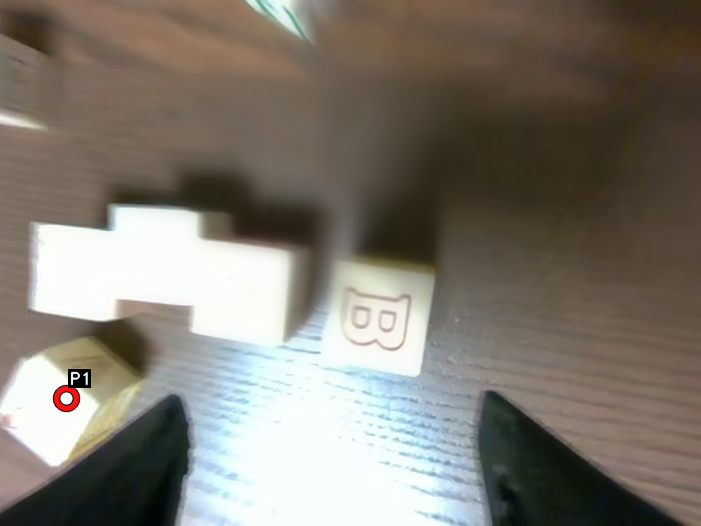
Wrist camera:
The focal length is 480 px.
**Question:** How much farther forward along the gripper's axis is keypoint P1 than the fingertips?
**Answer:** 0.055 m

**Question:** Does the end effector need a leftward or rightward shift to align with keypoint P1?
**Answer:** Left

